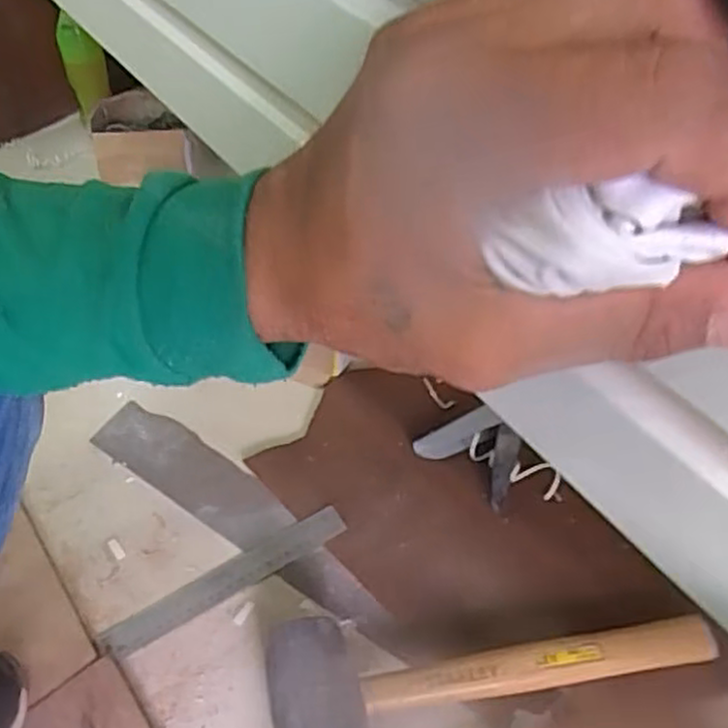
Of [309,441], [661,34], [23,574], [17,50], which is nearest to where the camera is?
[661,34]

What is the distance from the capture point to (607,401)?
0.239 m

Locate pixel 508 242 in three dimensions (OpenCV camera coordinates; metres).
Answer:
(0.031, -0.027, 0.172)

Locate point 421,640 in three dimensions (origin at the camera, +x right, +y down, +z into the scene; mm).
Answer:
(43, 228, 633)

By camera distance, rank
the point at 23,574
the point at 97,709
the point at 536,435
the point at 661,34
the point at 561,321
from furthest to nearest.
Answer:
1. the point at 23,574
2. the point at 97,709
3. the point at 536,435
4. the point at 561,321
5. the point at 661,34

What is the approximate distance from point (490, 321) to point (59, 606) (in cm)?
57.1

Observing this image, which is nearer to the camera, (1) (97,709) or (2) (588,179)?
(2) (588,179)

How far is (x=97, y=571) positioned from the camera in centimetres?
64.2

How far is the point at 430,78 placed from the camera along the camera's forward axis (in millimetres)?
168

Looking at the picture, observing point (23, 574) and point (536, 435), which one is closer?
point (536, 435)

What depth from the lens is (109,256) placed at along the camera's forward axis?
0.740 feet

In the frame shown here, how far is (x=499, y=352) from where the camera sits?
0.609 ft

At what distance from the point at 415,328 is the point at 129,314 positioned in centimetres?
9.7

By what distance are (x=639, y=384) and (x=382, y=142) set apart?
0.345 feet

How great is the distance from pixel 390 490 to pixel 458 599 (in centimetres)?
11.3

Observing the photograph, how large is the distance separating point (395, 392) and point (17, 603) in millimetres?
405

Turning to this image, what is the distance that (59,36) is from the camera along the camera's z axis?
903 millimetres

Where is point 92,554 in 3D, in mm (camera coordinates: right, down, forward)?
(-250, 176, 651)

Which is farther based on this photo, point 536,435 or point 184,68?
point 184,68

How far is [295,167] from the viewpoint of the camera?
0.212 meters

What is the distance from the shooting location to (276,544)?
67.4cm

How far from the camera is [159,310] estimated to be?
0.227 m

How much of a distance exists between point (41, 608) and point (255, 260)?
1.737 ft
